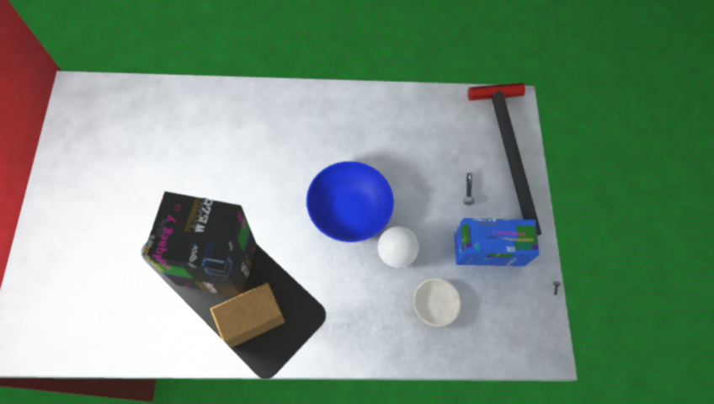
nearer the camera? the box @ (247, 316) or the hammer @ (509, 140) the box
Is the bolt @ (469, 198) at a shallower depth than the spot at (556, 59)? yes
Quick one: the spot at (162, 267) or the spot at (695, 237), which is farther out from the camera? the spot at (695, 237)
Determine whether the spot at (193, 273) is positioned farther from the camera than the spot at (606, 113). no
depth from camera for the spot at (151, 34)
Measure in cm. Roughly is fine. Say it as you would aloud. two hundred twenty centimetres
Tell me how far into the scene the spot at (386, 187) sits, measured from the camera. Measure in cm. Roughly is fine. Say it as you would aloud. ninety-five centimetres
